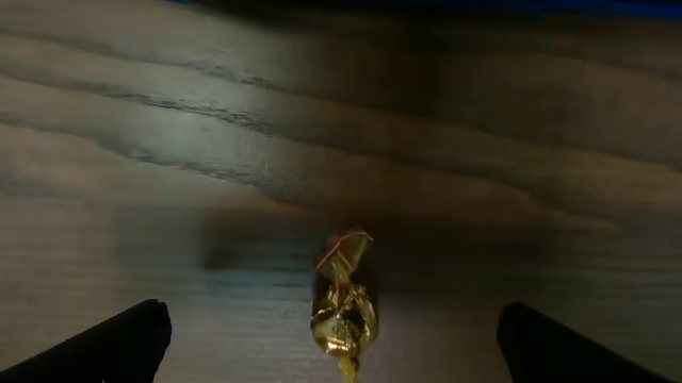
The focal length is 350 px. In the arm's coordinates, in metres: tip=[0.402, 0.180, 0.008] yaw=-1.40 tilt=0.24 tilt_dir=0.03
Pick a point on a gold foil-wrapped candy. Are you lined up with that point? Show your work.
Gold foil-wrapped candy: pixel (344, 325)
Where the gripper would land: (339, 284)
Gap right in the picture ≈ 0.001 m
Gap up in the picture ≈ -0.011 m
Picture right, in the arm's axes = (cos(yaw), sin(yaw)) = (cos(-1.40), sin(-1.40)) = (0.170, -0.985)
Picture up, in the arm's axes = (-sin(yaw), cos(yaw)) = (0.985, 0.170)
Move = gap right * picture right + gap up * picture up = 0.001 * (0.170, -0.985) + (-0.011) * (0.985, 0.170) = (-0.011, -0.003) m
New position = tip + move = (0.402, 0.180) + (-0.011, -0.003) = (0.391, 0.177) m
Length of the move = sqrt((-0.011)^2 + (-0.003)^2) = 0.011 m
Lined up (within 0.02 m)? 0.011 < 0.02, so yes
